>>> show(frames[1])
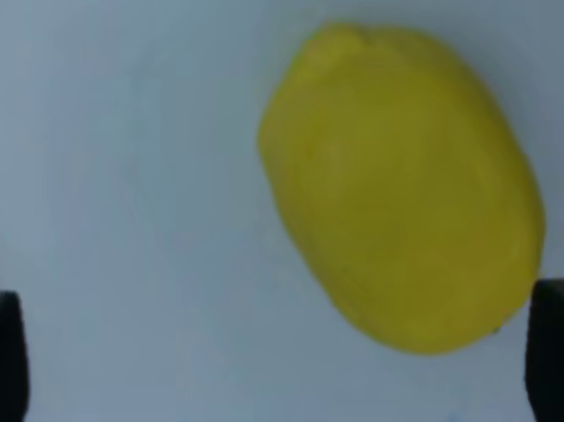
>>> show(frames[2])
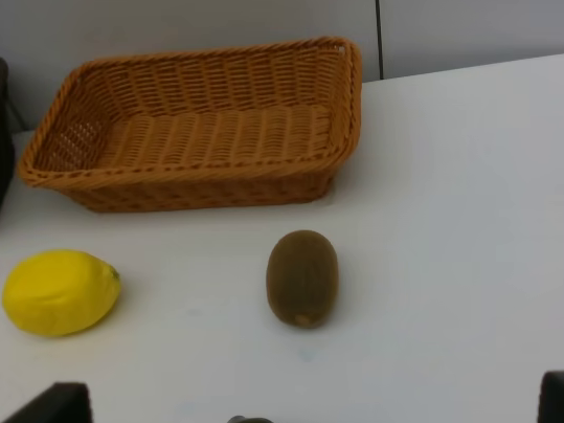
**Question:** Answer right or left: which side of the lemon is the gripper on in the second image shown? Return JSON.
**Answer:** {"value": "right"}

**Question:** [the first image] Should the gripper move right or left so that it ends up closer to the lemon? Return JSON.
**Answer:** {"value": "right"}

